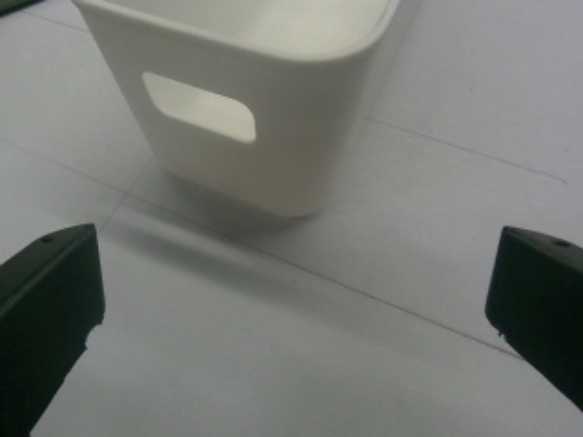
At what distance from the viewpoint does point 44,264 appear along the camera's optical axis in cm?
6.4

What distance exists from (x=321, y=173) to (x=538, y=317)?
0.083 metres

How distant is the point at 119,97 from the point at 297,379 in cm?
17.6

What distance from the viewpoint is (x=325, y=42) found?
24.0 centimetres

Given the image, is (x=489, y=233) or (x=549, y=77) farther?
(x=549, y=77)

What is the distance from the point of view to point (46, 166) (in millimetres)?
192

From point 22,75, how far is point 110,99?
0.200ft

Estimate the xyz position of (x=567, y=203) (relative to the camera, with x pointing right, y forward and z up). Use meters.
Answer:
(0.128, 0.195, 0.007)

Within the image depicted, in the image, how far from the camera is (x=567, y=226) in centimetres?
19.0

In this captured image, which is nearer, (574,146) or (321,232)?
(321,232)

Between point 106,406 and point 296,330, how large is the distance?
77 mm

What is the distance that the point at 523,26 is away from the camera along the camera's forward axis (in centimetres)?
25.6

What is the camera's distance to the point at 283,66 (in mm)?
97

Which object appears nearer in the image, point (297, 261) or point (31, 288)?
point (31, 288)

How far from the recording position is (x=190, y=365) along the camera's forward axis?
15.1 cm

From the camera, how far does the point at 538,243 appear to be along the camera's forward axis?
8.7cm

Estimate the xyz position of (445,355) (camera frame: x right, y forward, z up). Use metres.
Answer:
(0.059, 0.159, -0.053)
